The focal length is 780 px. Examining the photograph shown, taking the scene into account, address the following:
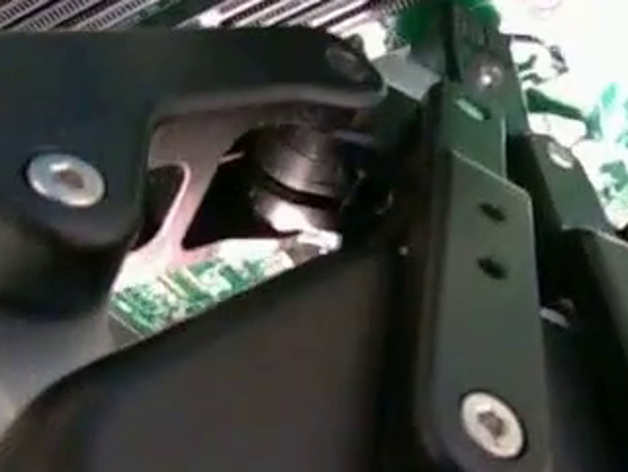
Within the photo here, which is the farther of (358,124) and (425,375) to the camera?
(358,124)

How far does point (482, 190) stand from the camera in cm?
10.3

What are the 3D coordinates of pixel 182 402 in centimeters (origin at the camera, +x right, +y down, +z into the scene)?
(-1.1, 1.5, 6.8)

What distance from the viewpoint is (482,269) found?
0.091 metres

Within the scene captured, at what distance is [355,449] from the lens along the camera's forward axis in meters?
0.070

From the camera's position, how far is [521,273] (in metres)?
0.092

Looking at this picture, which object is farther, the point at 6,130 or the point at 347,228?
the point at 347,228

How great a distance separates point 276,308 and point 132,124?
3.0 centimetres

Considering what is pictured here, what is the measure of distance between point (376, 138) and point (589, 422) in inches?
2.38

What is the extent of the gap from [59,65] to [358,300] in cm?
4.6

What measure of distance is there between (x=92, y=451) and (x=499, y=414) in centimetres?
3.7

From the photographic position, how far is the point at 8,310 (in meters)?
0.084

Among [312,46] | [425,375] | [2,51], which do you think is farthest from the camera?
[312,46]

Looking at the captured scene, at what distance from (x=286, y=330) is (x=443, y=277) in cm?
1.9

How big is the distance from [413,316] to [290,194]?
5.4 centimetres

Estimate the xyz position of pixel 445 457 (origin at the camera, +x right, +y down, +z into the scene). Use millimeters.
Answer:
(11, 19, 65)

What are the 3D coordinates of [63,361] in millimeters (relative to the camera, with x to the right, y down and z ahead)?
(-26, 13, 82)

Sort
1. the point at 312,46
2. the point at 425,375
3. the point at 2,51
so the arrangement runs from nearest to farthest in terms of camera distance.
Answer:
1. the point at 425,375
2. the point at 2,51
3. the point at 312,46

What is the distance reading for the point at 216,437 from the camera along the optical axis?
66 mm

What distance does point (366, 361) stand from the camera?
8.0 centimetres

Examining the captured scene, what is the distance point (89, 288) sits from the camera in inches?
3.35

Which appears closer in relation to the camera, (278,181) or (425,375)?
(425,375)

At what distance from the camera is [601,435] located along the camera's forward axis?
86 mm
